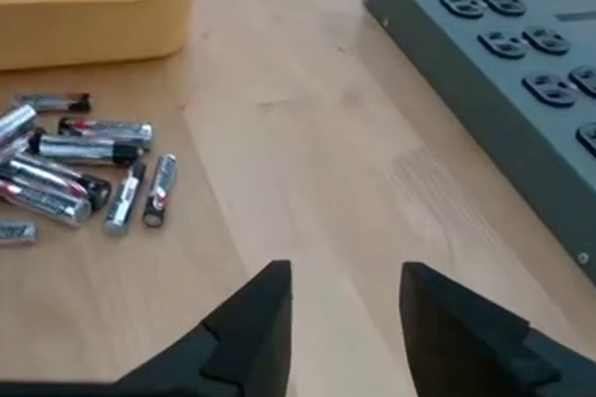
Question: Was the camera aimed too far left to have the slim dark battery seen at (49,102) centred?
Answer: No.

Question: With x growing to the right, is centre_x minus the yellow tray seen at (83,0)'s x less than zero?
Answer: No.

